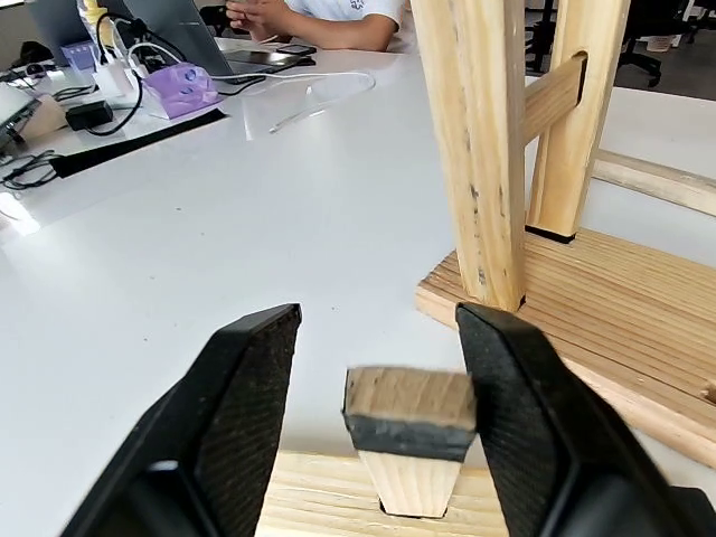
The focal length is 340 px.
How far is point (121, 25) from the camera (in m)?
0.709
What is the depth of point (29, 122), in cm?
63.6
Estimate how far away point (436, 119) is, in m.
0.154
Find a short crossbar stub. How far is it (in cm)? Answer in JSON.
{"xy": [407, 431], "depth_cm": 7.8}
